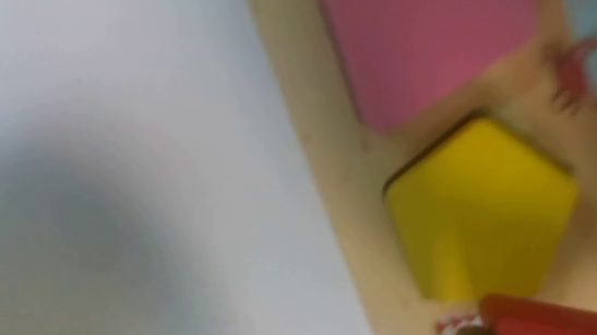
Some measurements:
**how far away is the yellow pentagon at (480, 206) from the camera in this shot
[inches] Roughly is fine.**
6 inches

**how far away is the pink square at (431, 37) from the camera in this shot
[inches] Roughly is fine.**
5 inches

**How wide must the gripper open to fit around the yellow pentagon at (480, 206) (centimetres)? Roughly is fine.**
4 centimetres

